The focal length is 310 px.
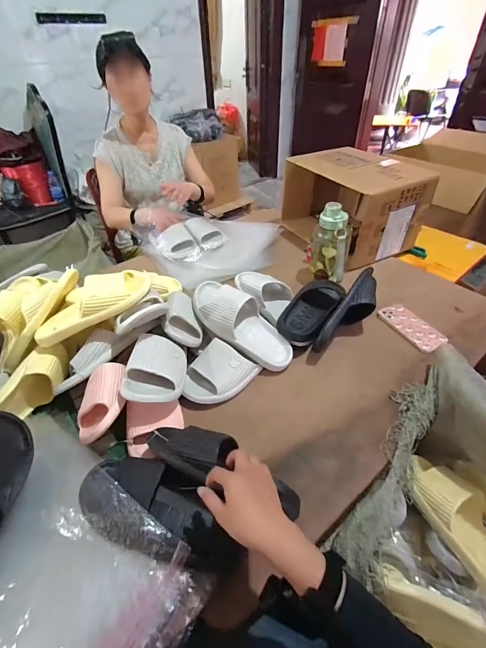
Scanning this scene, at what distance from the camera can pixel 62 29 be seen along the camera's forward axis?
1.747 m

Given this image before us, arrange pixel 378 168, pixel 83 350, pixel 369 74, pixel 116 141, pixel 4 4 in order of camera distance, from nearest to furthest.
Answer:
pixel 83 350, pixel 378 168, pixel 116 141, pixel 4 4, pixel 369 74

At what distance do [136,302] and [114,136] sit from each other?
2.751ft

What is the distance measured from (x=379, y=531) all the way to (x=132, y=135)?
137.1 cm

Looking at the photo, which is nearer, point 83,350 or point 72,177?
point 83,350

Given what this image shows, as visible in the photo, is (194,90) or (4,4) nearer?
(4,4)

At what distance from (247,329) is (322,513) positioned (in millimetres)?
377

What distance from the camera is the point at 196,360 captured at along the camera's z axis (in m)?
0.676

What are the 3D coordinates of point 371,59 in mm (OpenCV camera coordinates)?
(880, -1806, 2127)

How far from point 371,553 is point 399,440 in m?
0.188

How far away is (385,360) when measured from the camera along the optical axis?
0.707 m

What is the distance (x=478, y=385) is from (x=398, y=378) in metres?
0.143

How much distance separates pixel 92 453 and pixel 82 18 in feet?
8.025

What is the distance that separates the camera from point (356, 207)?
113.1 centimetres

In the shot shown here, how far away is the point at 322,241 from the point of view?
2.818ft

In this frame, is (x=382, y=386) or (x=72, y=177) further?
(x=72, y=177)

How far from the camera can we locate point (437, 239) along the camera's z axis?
1060mm

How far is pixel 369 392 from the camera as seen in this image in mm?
653

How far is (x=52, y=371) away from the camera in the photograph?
0.596m

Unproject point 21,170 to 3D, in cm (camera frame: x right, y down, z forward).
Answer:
(-127.2, -87.9, 178.8)

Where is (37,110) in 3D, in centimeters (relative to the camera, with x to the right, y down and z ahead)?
(-109.0, -113.5, 165.4)

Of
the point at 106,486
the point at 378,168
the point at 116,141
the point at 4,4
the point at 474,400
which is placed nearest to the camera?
the point at 106,486

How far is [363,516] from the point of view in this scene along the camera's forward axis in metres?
0.515
